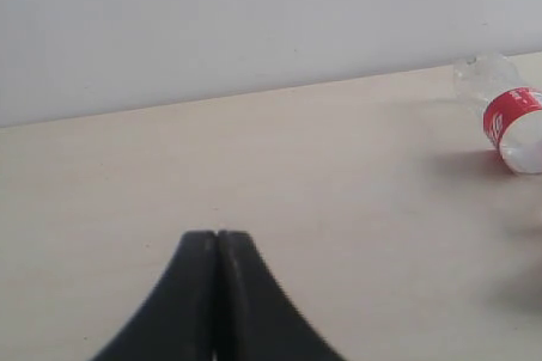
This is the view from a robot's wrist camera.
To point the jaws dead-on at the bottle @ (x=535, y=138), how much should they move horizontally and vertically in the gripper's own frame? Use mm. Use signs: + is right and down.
(255, 111)
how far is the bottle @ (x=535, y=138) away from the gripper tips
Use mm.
440
